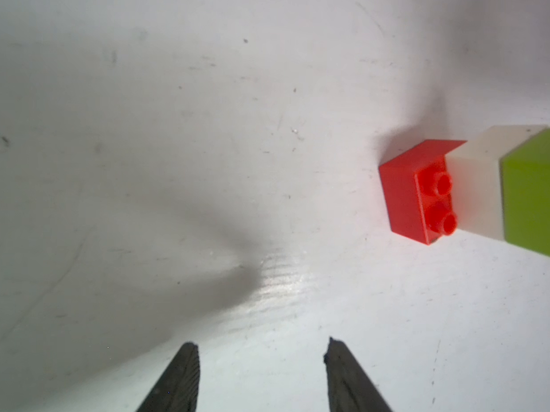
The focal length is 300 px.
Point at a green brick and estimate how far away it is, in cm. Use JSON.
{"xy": [540, 169], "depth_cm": 8.7}
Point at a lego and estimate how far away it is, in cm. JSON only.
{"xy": [416, 178], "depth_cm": 11.0}
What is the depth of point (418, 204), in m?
0.114
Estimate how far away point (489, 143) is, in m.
0.108
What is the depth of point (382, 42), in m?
0.116
